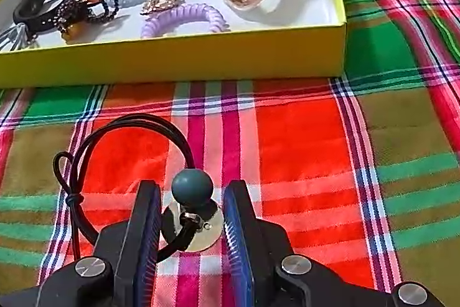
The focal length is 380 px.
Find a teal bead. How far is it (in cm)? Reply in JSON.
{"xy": [192, 185], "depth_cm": 11.4}
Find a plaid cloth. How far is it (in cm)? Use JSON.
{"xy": [459, 163], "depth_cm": 14.2}
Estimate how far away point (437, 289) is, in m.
0.108
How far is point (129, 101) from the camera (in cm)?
21.3
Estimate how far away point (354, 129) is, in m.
0.168
